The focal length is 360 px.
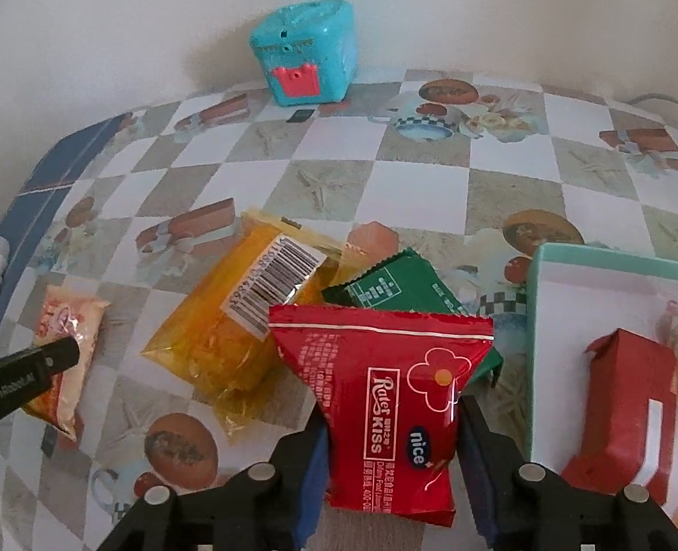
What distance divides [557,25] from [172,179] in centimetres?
38.0

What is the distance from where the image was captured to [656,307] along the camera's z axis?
143 mm

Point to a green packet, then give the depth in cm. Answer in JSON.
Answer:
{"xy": [402, 286], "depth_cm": 16.1}

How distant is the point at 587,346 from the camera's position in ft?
0.477

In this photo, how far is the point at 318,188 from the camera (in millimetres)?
242

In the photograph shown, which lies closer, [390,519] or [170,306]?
[390,519]

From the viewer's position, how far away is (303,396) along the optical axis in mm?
167

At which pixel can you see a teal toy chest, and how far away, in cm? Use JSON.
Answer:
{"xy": [307, 53], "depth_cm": 25.6}

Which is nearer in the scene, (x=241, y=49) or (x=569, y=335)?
(x=569, y=335)

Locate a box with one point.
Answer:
(537, 342)

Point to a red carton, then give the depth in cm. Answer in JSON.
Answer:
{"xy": [624, 406], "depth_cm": 10.4}

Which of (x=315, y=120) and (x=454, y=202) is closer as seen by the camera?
(x=454, y=202)

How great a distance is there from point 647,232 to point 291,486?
0.255 m

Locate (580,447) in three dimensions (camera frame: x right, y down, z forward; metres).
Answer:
(0.104, 0.074, 0.117)

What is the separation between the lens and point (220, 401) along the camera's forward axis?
0.152 m

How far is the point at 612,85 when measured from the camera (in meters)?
0.249

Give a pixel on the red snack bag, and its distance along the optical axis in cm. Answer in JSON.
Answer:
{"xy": [386, 400], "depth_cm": 9.3}

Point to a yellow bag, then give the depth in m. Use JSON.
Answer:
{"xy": [246, 324], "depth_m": 0.148}

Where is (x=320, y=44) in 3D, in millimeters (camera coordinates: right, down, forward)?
(-22, -187, 248)

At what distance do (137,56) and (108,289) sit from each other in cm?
34.1

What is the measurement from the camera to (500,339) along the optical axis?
0.162 metres

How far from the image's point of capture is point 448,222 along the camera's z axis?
206 mm

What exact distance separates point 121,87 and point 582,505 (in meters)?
0.616
